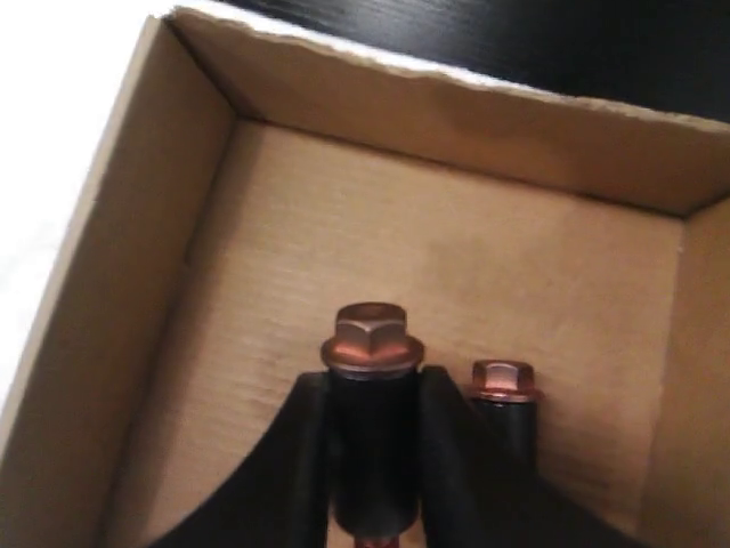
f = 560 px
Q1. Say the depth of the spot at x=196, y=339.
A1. approximately 0.176m

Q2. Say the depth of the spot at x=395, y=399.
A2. approximately 0.104m

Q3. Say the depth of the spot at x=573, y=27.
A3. approximately 0.193m

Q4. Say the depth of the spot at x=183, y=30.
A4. approximately 0.141m

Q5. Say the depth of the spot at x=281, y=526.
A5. approximately 0.070m

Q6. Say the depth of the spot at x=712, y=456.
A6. approximately 0.141m

